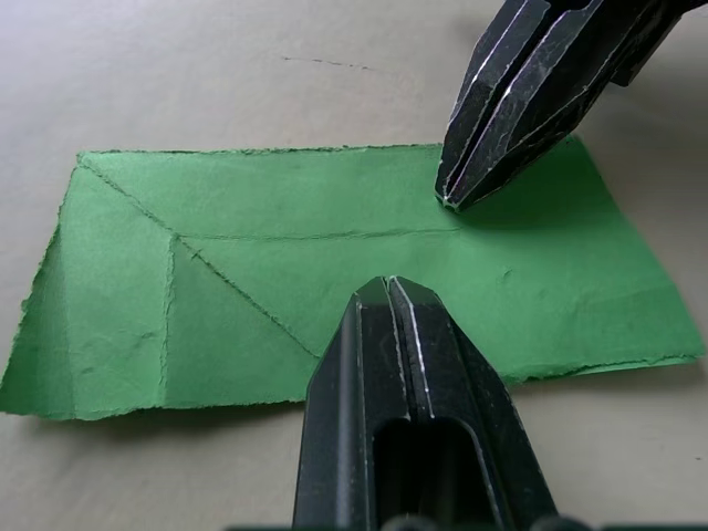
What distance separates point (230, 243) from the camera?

Somewhere near 10.5 centimeters.

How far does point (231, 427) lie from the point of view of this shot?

Maybe 8.5 centimeters.

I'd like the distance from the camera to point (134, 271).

Close to 10.0 centimeters.

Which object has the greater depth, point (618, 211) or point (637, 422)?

My answer is point (618, 211).

